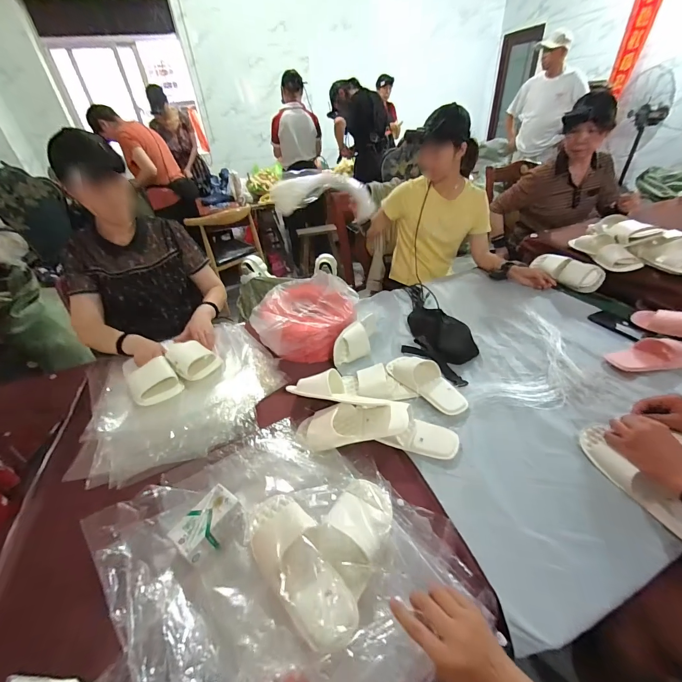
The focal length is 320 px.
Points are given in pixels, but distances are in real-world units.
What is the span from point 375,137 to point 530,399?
6.900 ft

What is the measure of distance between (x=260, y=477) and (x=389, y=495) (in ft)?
0.82

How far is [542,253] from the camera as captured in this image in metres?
1.20

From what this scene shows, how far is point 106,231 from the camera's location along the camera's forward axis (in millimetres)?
942

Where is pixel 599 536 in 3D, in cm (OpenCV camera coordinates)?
(42.1, 31.9, 51.4)

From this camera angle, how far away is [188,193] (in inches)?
82.84

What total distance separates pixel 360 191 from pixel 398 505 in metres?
0.96

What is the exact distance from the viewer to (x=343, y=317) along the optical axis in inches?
34.43

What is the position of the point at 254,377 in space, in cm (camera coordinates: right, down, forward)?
(-22.8, 9.7, 83.3)

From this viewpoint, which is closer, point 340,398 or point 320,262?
point 340,398

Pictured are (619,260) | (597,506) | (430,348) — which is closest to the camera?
(597,506)

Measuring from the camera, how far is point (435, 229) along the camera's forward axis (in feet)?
4.12

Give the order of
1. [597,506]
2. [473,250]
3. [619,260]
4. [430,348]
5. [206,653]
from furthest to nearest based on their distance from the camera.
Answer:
[473,250]
[619,260]
[430,348]
[597,506]
[206,653]

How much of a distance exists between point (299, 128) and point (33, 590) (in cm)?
234.6

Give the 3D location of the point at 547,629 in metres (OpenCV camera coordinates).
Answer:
(0.296, 0.413, 0.452)

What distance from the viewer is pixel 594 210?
4.465 ft

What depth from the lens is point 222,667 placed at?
402 millimetres

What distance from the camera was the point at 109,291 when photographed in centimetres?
98.3

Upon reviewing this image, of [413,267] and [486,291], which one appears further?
[413,267]

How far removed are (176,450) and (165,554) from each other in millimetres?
205

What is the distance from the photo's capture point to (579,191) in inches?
51.91

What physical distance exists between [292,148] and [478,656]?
244.7 centimetres
